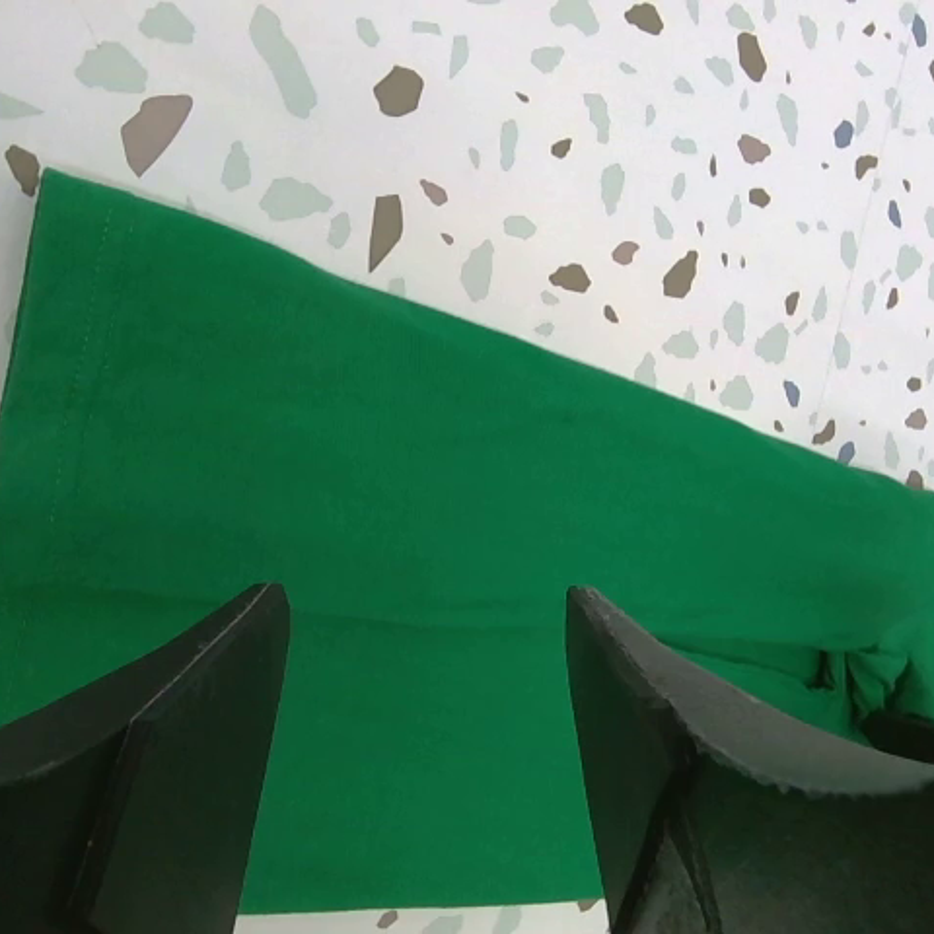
**Question:** does the gripper's pointing line pass within 4 cm of the green fabric at <230, 417>
True or false?
**Answer:** False.

**Question:** What forward advance puts the fingertips level with the green fabric at <230, 417>, in centimeters? Roughly is fine.
**Answer:** 8

